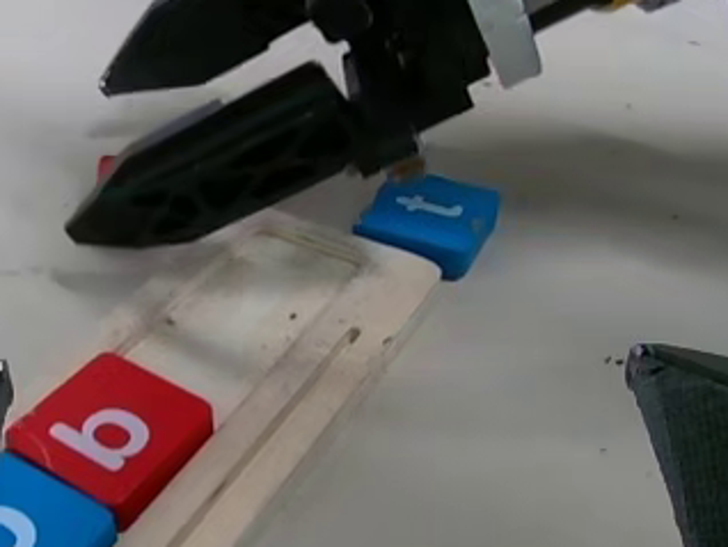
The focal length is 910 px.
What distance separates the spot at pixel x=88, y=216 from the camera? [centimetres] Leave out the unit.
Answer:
22
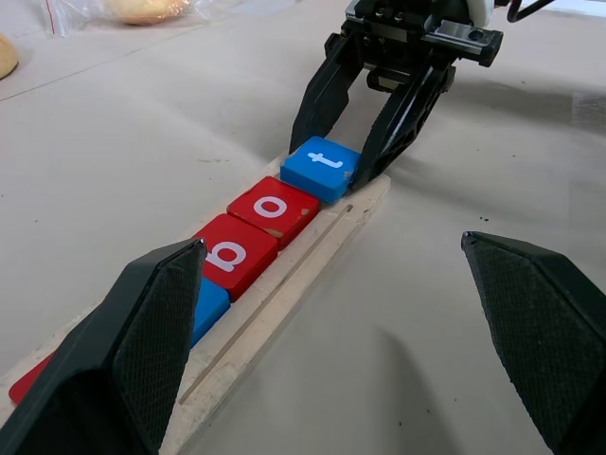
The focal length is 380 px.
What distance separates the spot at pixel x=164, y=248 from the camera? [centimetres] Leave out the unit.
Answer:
9
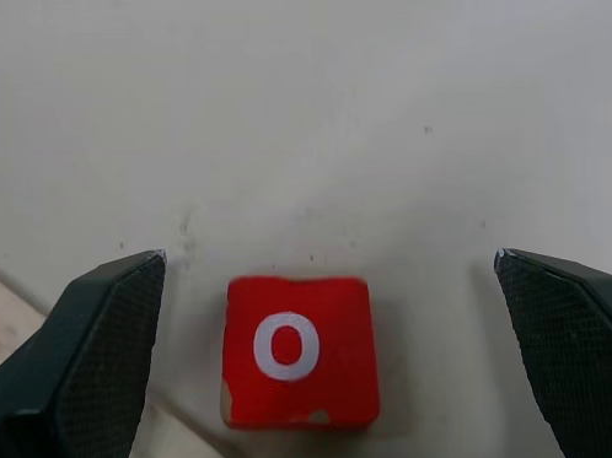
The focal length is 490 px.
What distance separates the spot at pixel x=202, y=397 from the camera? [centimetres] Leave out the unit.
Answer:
10
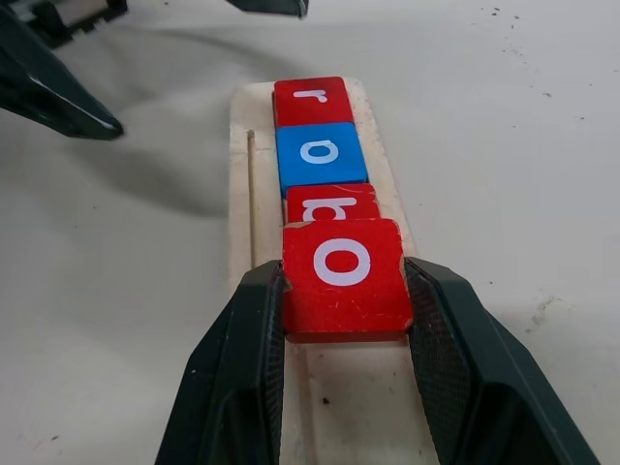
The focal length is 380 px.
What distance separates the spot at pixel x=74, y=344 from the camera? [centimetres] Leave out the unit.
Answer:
12
